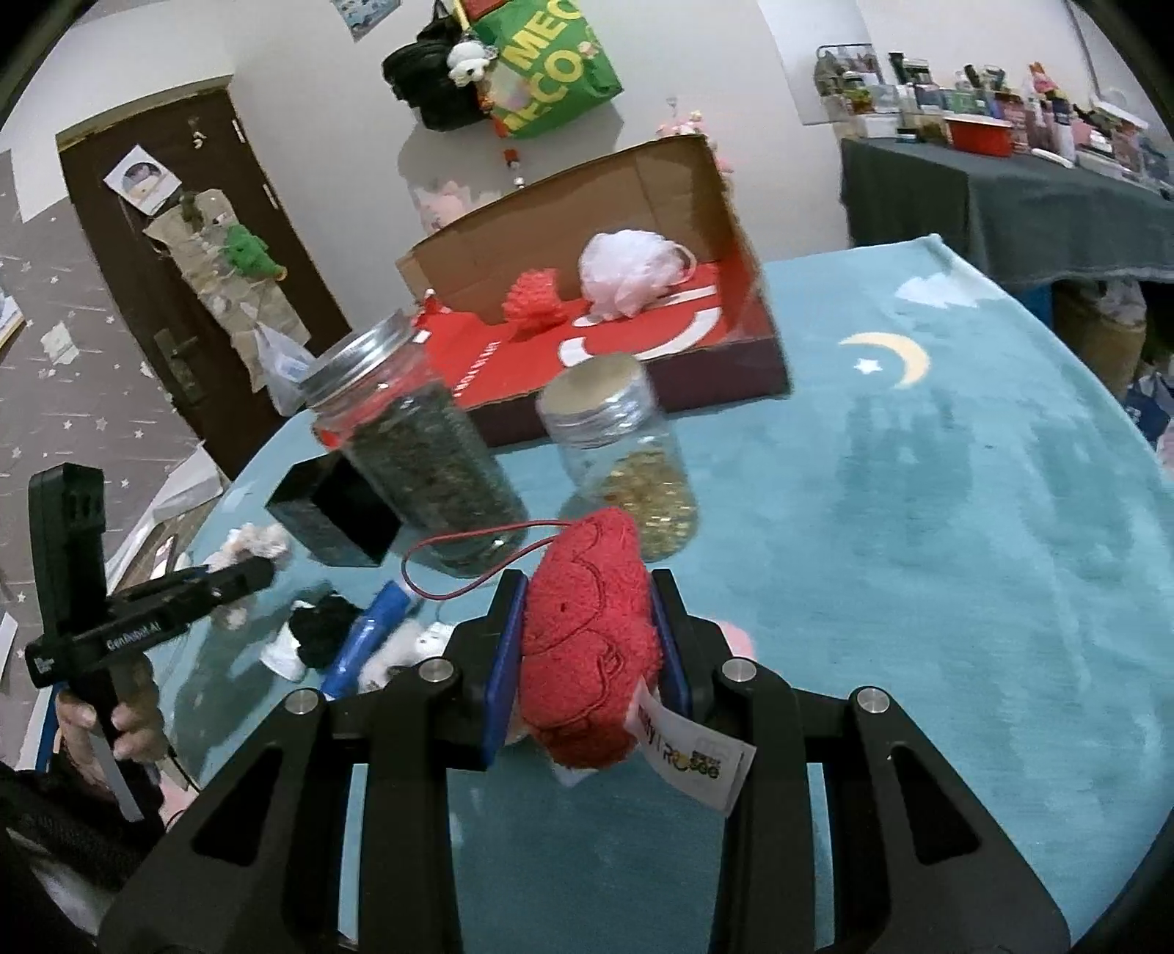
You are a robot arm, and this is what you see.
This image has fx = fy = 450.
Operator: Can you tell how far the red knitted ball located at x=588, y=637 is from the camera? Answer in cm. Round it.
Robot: The depth of the red knitted ball located at x=588, y=637 is 9 cm.
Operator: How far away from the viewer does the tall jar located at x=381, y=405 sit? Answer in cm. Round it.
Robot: The tall jar located at x=381, y=405 has a depth from the camera of 16 cm.
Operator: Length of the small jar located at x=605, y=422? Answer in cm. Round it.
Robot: The real-world length of the small jar located at x=605, y=422 comes to approximately 8 cm.
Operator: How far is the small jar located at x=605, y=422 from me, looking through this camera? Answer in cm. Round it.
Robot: The camera is separated from the small jar located at x=605, y=422 by 15 cm.
